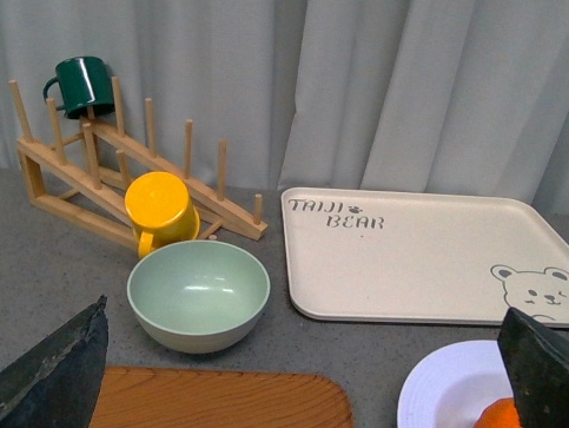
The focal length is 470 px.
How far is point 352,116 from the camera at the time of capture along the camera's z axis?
69.9 centimetres

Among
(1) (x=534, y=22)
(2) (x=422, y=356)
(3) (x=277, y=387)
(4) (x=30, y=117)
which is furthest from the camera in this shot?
(4) (x=30, y=117)

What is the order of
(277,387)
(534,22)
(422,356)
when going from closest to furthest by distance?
(277,387) < (422,356) < (534,22)

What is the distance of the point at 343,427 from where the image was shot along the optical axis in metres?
0.390

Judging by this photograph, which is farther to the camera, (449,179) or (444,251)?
(449,179)

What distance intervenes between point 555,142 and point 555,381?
736 millimetres

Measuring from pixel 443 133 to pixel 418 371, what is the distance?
40.5 centimetres

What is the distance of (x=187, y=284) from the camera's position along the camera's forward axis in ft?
1.663

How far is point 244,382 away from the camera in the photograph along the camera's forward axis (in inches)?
16.36

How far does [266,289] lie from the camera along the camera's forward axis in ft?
1.498

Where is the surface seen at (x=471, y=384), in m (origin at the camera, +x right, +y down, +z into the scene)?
(0.170, 0.156, 0.430)

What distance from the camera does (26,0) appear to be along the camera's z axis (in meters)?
0.621

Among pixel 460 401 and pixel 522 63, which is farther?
pixel 522 63

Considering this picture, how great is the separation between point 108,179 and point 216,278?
309 mm

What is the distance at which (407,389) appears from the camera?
1.325 ft

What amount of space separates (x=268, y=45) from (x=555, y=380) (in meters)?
0.611

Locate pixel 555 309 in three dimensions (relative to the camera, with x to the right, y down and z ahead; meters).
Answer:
(0.319, 0.113, 0.565)

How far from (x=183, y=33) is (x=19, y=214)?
338 mm

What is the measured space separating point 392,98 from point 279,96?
15.8 centimetres

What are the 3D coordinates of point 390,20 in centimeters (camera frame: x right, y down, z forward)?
(13.8, -25.3, 63.5)

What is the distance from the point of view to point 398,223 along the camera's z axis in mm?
700

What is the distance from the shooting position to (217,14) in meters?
0.613

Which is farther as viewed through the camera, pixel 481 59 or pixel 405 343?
pixel 481 59
